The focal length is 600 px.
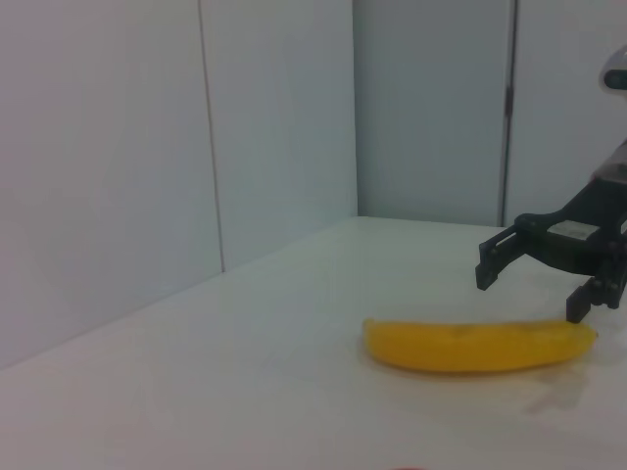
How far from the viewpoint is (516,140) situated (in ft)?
3.105

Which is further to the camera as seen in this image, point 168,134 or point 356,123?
point 356,123

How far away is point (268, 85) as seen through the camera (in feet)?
2.669

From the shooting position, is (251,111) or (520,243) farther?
(251,111)

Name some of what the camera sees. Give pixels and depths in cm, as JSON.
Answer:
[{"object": "banana", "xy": [471, 345], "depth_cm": 46.0}]

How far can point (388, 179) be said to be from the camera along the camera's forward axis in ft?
3.514

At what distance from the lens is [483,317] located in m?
0.587

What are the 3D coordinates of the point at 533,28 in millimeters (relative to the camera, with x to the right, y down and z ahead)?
(337, -312, 897)

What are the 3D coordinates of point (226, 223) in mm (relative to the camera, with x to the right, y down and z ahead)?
(-103, -18, 767)

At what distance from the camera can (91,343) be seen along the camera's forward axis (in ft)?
1.865

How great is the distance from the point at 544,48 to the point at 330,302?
1.776 ft

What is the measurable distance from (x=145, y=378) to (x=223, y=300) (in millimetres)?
184

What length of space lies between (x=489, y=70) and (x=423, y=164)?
0.604ft

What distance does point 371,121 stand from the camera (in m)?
1.061

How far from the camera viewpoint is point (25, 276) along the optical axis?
52.9cm

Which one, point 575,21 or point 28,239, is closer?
point 28,239

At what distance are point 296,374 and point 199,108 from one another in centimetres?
35.8

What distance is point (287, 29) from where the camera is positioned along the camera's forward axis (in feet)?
2.757
